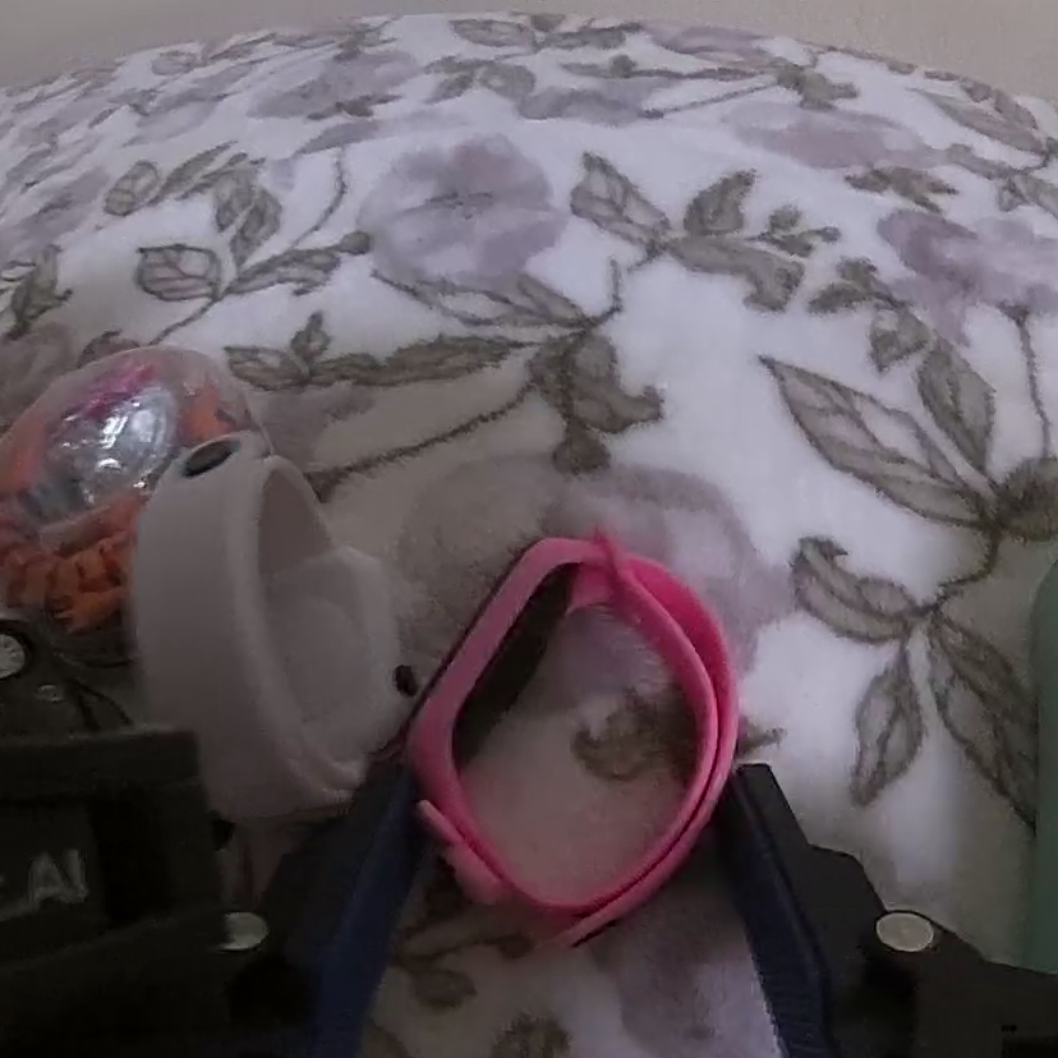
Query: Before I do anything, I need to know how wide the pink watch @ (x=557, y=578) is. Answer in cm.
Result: 4.8 centimetres
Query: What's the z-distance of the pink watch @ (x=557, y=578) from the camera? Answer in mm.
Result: 132 millimetres
